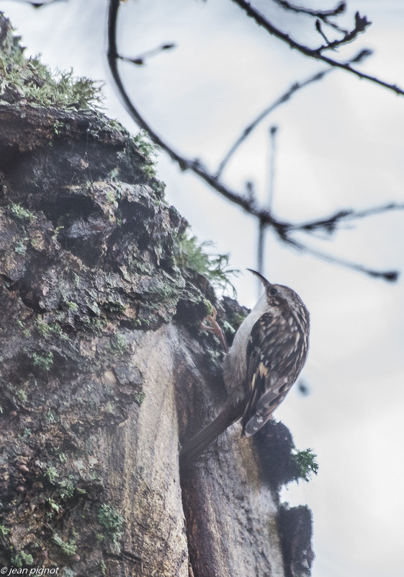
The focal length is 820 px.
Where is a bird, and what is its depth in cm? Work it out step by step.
Pixel: (258, 365)
Edges: (183, 464), (296, 293)
Apparent span = √((296 − 183)² + (464 − 293)²) = 205 px
True span ≈ 11.8 cm
Distance from the camera = focal length × true span / apparent span = 820 × 11.8 / 205 = 47.2 cm
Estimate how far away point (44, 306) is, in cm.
34.9
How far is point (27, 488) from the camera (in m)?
0.328
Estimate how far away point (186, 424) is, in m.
0.398
